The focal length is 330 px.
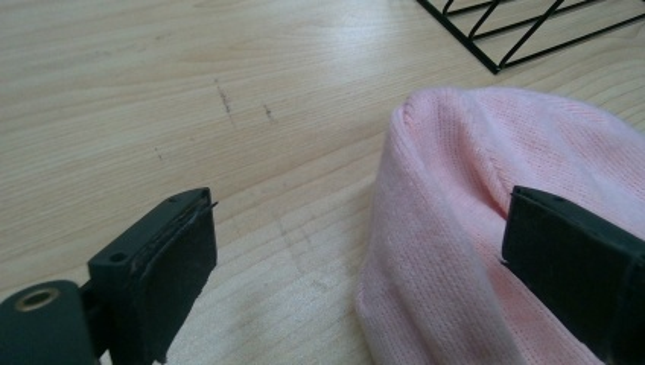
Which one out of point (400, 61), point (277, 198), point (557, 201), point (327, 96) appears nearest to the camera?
point (557, 201)

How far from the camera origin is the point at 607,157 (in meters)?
0.171

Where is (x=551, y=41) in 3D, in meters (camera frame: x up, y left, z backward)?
(0.106, -0.171, -0.246)

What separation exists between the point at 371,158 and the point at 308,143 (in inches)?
1.42

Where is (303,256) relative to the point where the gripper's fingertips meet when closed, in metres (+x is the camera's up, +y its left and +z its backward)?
(-0.026, 0.019, -0.038)

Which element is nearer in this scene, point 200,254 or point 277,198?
point 200,254

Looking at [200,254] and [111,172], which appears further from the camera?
[111,172]

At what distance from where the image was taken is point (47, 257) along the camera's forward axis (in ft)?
0.473

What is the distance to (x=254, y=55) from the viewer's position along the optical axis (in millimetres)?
217

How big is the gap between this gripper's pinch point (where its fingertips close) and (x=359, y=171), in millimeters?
66

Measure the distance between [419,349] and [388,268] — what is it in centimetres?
2.9

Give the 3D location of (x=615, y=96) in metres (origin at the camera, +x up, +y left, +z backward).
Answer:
(0.058, -0.196, -0.220)

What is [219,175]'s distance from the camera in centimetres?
17.0

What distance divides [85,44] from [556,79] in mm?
315

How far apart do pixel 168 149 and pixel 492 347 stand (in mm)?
167

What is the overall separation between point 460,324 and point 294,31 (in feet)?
0.696

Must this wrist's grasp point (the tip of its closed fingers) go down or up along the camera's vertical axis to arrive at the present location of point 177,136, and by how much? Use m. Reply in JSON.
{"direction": "up", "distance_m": 0.033}

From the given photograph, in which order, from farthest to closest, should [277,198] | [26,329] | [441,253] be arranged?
[277,198] > [441,253] > [26,329]

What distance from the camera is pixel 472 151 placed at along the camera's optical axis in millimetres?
140

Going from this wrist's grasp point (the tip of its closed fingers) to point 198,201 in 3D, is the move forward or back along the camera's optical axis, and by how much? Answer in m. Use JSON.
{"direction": "back", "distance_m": 0.028}

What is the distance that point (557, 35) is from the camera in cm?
25.1

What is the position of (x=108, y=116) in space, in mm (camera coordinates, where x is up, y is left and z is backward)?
(37, 121, -185)

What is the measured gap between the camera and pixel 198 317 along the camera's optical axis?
0.136 m

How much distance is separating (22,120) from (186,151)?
9.3 cm

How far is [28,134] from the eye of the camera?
17.5 centimetres

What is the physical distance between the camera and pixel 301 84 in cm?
20.7

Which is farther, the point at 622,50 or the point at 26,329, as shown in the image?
the point at 622,50
